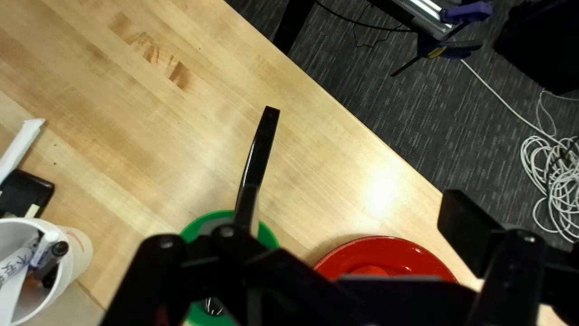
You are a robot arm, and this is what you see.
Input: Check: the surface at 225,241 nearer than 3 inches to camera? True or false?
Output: False.
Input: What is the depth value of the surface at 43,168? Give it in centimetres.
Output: Around 36.7 centimetres.
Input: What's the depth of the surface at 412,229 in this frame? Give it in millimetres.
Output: Around 453 millimetres.
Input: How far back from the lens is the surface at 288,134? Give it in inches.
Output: Around 17.2 inches.
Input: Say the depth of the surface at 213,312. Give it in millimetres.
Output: Around 352 millimetres.
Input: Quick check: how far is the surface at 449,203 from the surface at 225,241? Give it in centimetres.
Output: Around 10.4 centimetres.
